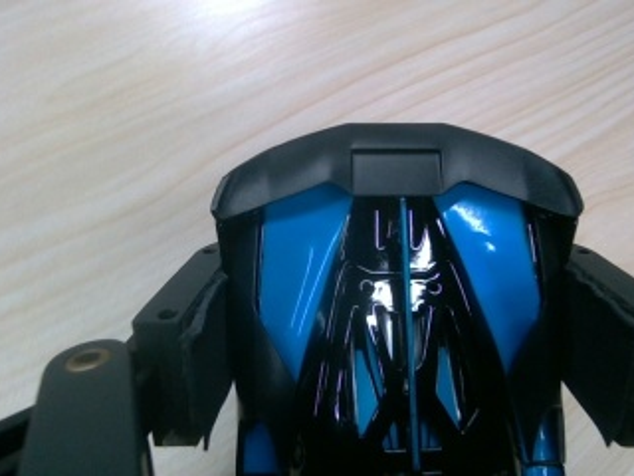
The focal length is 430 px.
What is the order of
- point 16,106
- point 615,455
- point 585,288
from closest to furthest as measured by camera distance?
1. point 585,288
2. point 615,455
3. point 16,106

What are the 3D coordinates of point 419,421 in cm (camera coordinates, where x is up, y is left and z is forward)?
(-3.2, -1.8, 7.4)

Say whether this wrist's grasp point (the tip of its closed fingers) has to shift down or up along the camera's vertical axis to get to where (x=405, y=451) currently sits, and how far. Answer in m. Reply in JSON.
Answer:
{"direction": "down", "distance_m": 0.030}

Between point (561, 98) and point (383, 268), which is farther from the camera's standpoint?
point (561, 98)

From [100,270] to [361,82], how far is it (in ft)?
0.432

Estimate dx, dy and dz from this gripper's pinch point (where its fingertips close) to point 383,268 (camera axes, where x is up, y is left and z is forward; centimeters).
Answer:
(0.2, 0.6, -3.6)

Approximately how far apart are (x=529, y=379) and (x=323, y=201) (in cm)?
4.9

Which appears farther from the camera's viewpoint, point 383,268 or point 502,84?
point 502,84

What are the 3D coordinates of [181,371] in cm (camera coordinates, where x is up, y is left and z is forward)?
(-2.0, 2.0, 6.5)

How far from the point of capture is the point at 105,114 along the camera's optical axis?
0.591 ft

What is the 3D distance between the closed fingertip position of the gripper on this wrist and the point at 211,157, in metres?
0.095

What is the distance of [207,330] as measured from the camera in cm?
7.1

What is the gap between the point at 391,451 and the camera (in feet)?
0.244

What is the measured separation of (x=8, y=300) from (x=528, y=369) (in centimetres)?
16.0

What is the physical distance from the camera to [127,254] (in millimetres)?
159

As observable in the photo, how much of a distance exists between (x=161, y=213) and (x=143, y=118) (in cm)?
4.4

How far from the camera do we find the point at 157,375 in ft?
0.212

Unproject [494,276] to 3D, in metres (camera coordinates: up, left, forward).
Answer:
(-0.007, -0.032, 0.075)

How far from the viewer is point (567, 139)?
187 mm

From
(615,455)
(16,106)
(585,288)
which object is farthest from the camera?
(16,106)

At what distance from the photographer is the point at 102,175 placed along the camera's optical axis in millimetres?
170

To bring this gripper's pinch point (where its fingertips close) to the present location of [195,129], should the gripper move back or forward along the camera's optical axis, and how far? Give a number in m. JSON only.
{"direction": "forward", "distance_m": 0.067}

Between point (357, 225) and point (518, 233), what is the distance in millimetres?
29

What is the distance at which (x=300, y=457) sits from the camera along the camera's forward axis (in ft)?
0.253

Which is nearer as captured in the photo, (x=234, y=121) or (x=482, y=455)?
(x=482, y=455)

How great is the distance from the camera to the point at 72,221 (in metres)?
0.162

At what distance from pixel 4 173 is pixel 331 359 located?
0.515 ft
